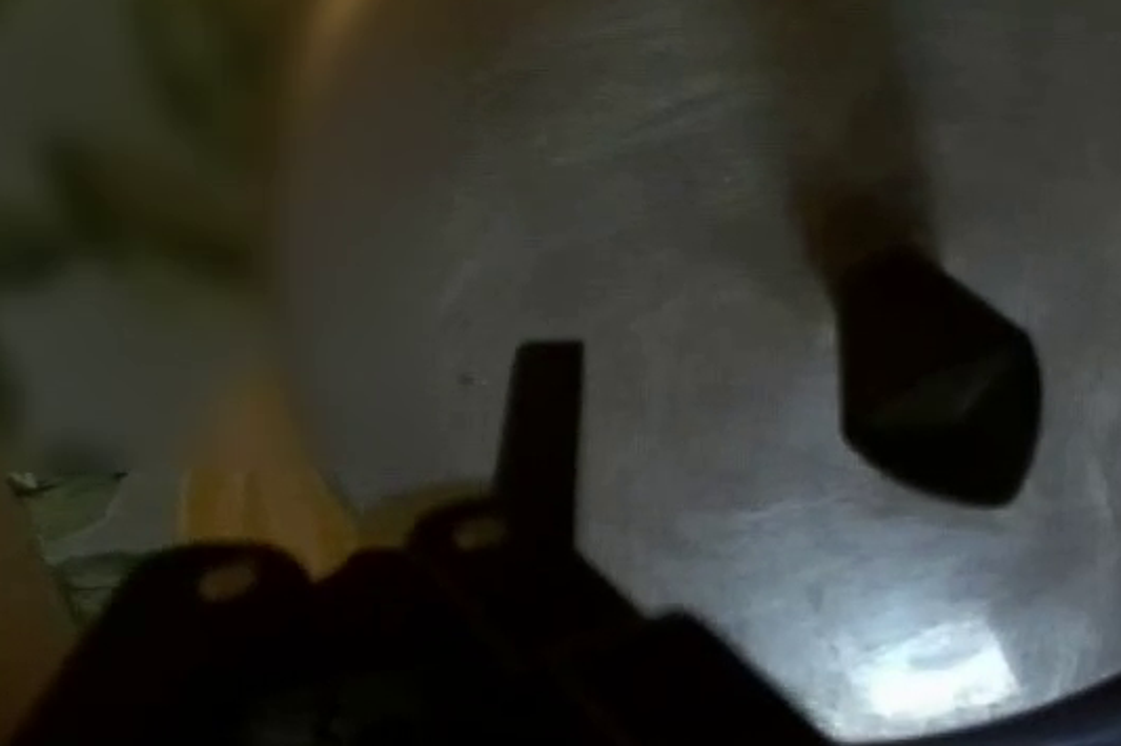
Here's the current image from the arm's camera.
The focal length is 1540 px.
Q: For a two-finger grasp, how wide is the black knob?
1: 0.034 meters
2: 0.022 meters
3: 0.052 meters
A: 2
